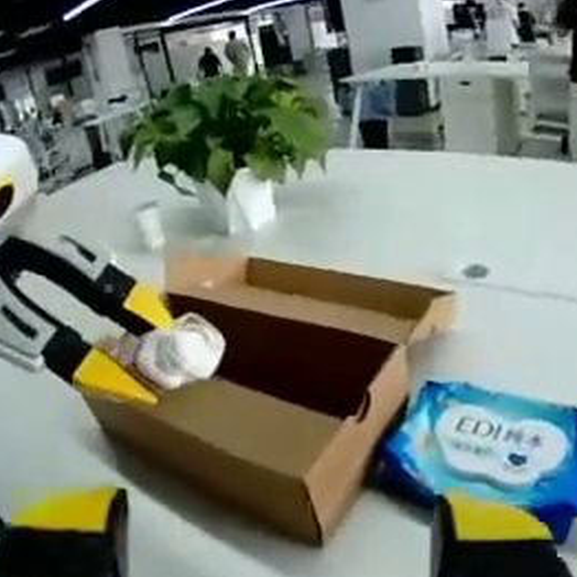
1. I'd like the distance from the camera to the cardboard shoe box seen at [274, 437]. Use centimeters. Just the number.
41.7
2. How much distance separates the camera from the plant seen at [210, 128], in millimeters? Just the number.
745
